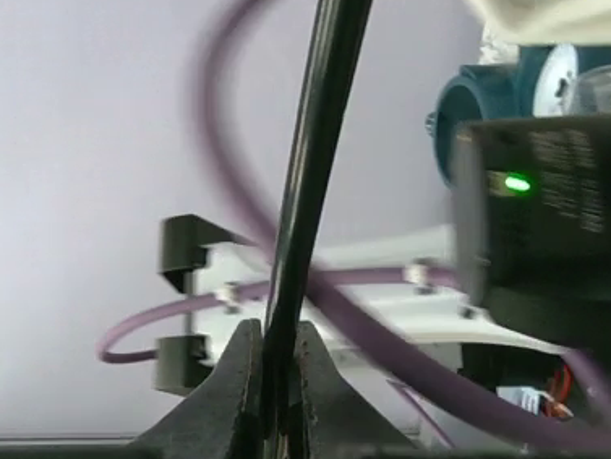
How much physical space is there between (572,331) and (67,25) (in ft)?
2.42

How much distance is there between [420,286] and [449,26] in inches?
26.09

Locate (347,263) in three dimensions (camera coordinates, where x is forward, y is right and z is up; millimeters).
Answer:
(293, 19, -16)

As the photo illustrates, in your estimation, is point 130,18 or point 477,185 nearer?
point 477,185

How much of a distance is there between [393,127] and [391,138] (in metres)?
0.01

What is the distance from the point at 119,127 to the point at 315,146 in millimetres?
751

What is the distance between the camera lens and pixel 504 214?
0.549ft

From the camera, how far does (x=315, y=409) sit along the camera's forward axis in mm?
90

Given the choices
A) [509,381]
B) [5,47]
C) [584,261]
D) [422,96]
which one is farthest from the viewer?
[422,96]

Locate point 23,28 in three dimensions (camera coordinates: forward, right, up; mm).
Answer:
(753, -338, 241)

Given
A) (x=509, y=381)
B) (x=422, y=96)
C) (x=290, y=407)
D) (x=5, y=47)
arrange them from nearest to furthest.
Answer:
(x=290, y=407), (x=509, y=381), (x=5, y=47), (x=422, y=96)

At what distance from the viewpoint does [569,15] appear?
13.7cm

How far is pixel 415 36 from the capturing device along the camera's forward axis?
2.771 feet

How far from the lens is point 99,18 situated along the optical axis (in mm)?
768

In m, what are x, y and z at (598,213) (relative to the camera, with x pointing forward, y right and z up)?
(0.167, 0.076, 0.004)

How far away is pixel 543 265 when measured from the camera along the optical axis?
0.552 ft

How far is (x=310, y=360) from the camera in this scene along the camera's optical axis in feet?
0.37

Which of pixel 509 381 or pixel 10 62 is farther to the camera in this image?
pixel 10 62

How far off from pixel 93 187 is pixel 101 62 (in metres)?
0.15

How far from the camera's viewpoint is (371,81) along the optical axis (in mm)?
846

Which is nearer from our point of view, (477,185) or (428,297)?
(477,185)

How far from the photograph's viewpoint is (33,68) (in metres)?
0.76

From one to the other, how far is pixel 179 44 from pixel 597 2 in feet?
2.36
